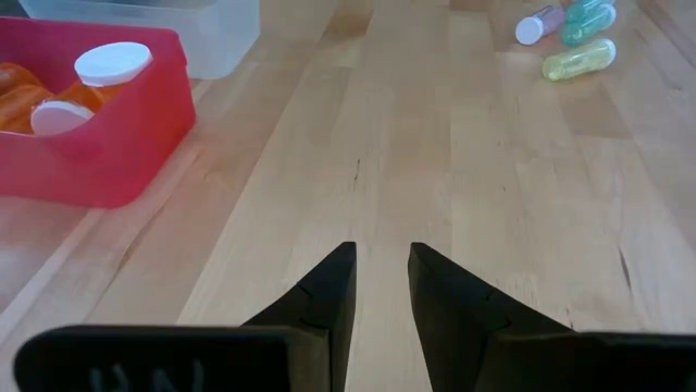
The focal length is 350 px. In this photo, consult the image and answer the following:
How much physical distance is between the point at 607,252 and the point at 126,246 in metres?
0.28

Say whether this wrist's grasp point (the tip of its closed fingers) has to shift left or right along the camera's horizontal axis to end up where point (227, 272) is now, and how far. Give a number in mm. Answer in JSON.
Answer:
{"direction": "left", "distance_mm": 78}

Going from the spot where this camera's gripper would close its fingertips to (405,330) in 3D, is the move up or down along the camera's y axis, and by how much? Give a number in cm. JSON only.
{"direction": "down", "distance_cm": 4.4}

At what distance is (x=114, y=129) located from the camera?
194 millimetres

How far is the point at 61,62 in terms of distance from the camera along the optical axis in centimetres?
27.7

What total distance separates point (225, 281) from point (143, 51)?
0.16 metres

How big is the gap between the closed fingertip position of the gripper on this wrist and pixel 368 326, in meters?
0.08

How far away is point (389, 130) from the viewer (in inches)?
10.62

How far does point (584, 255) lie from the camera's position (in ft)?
0.64

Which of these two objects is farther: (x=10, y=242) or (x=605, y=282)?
(x=10, y=242)

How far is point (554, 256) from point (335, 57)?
10.25 inches

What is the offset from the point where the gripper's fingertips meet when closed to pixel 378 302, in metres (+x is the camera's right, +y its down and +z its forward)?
(0.004, 0.033, 0.071)

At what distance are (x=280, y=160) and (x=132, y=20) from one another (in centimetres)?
18.2

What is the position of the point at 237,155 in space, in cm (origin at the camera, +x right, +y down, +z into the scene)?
(-8.2, -3.2, 25.4)

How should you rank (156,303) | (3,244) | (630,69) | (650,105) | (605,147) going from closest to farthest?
(156,303)
(3,244)
(605,147)
(650,105)
(630,69)

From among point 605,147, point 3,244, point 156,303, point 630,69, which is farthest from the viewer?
point 630,69

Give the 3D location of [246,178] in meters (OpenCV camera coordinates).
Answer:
(-0.071, -0.015, 0.239)

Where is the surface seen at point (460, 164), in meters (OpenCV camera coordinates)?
(0.076, -0.024, 0.245)

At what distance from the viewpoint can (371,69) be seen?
32.9 centimetres

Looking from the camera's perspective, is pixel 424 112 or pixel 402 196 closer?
pixel 402 196

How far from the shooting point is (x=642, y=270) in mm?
189

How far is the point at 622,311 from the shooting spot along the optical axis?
0.573ft

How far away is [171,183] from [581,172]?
0.913ft

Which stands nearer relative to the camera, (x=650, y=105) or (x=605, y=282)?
(x=605, y=282)

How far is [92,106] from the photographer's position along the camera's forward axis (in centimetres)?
23.2

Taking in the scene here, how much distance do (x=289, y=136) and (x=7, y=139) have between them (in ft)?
0.52

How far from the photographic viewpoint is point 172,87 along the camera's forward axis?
0.24 metres
